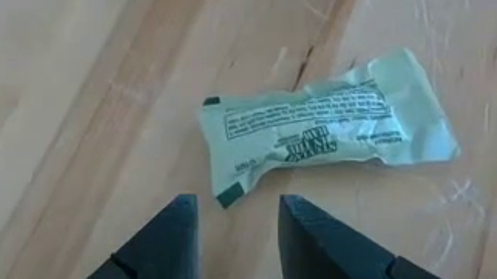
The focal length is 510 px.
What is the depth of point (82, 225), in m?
0.13
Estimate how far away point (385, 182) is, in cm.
12.0
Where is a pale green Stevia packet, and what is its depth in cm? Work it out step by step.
Location: (363, 116)
Endpoints: (211, 150), (437, 102)
Size in pixels = sqrt((437 - 211)^2 + (150 - 102)^2) = 231 px
Real size: about 5.6 cm
Depth = focal length * real size / size in pixels = 510 * 5.6 / 231 = 12.4 cm
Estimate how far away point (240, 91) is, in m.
0.14
